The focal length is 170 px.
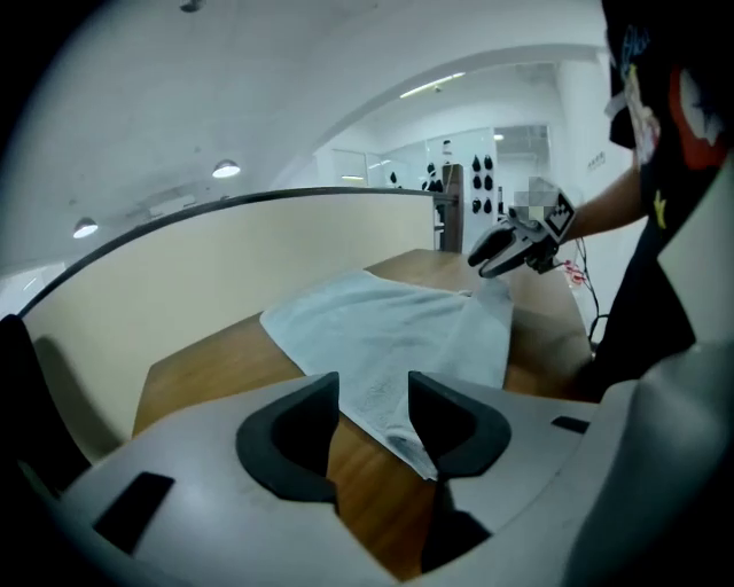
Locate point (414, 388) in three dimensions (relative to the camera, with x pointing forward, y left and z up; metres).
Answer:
(0.085, -0.024, -0.053)

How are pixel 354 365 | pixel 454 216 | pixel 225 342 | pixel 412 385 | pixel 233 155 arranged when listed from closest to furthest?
pixel 412 385, pixel 354 365, pixel 225 342, pixel 454 216, pixel 233 155

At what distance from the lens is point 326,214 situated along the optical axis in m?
0.461

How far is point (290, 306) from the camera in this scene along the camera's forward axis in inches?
14.83

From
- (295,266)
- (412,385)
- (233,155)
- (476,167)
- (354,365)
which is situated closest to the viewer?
(412,385)

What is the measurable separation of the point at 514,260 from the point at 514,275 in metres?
0.246

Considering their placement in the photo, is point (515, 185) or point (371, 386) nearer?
point (371, 386)

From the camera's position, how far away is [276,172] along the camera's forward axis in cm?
307.5

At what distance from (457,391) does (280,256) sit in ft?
1.459

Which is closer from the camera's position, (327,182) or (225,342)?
(225,342)

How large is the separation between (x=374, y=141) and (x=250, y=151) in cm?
278.0

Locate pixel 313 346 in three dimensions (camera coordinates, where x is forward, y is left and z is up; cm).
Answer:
(25.6, 8.9, -8.8)

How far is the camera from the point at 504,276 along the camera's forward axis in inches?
15.98

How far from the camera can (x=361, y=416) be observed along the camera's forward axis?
154 mm

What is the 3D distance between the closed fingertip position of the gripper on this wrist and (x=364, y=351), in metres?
0.133

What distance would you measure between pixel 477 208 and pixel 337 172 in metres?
2.681

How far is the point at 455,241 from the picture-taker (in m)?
1.341

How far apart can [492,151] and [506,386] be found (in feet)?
11.238

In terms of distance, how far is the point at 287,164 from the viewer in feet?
9.291

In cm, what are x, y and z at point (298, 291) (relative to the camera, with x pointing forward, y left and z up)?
(45.3, 19.6, -0.3)

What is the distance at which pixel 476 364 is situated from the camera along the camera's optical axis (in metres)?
0.153

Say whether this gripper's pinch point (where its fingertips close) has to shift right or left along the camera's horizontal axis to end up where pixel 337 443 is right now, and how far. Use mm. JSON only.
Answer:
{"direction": "left", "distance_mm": 39}

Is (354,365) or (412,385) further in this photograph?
(354,365)

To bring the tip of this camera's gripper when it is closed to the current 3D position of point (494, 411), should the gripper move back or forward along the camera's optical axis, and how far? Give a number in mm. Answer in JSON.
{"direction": "back", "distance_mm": 63}

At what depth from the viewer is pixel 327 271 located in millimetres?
501

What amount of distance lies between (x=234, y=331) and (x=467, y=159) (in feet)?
11.738

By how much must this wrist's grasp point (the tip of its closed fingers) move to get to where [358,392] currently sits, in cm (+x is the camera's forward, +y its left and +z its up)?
(7.0, 2.2, -6.3)
